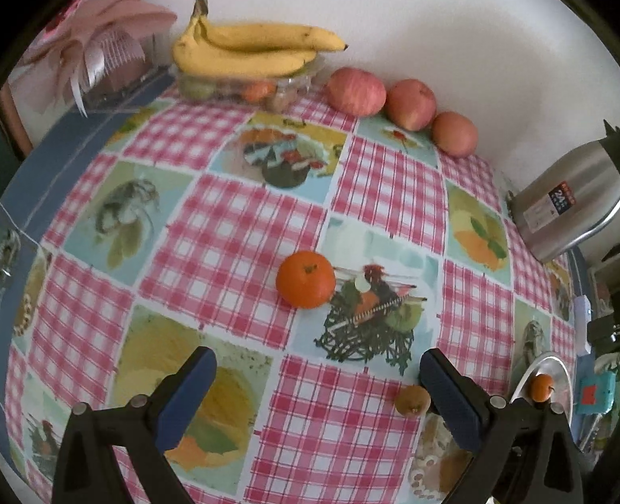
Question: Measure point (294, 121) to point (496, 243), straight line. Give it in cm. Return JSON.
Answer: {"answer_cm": 29}

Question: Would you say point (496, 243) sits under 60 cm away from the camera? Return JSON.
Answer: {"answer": true}

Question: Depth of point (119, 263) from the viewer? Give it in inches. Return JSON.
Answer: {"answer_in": 6}

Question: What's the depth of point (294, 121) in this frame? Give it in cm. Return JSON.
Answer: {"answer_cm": 26}

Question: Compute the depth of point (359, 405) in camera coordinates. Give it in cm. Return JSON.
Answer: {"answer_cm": 15}

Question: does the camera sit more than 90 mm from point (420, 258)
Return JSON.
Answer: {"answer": true}

